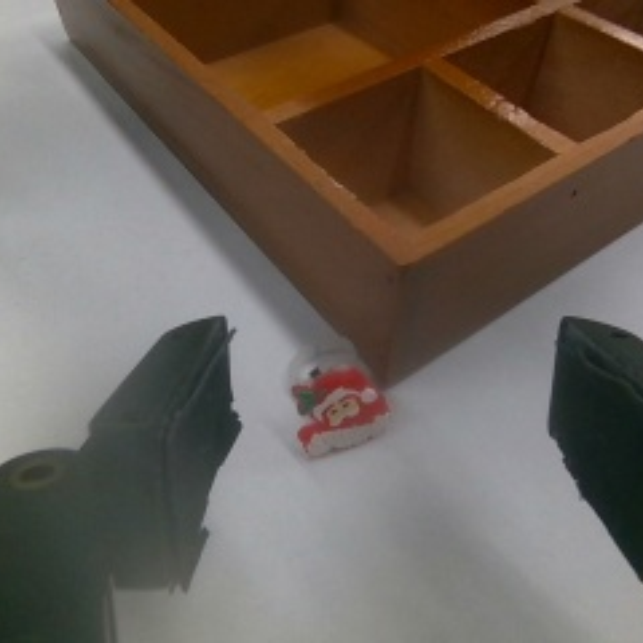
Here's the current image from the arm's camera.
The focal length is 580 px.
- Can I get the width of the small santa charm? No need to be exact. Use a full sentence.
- A grasp on the small santa charm requires a jaw opening of about 2 cm.
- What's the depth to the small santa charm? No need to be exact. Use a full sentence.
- As far as I can tell, the small santa charm is 15 cm from the camera.
